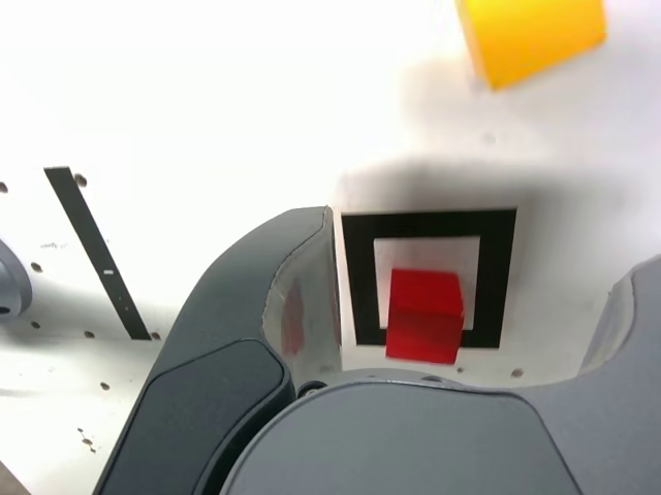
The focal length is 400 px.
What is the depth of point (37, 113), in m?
0.239
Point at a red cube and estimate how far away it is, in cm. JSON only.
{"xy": [426, 314], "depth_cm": 21.8}
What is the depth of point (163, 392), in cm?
6.9
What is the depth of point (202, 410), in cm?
6.5
